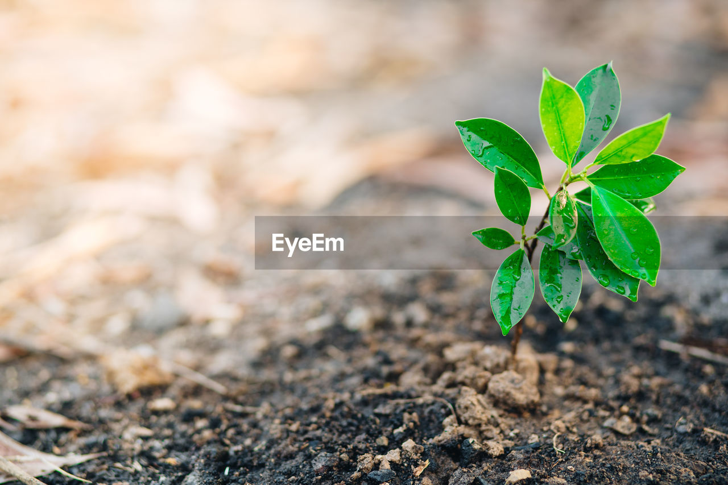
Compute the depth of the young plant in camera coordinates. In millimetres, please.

210 millimetres

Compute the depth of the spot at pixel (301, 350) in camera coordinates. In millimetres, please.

329 millimetres

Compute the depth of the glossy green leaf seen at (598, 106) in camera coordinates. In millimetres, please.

204 millimetres

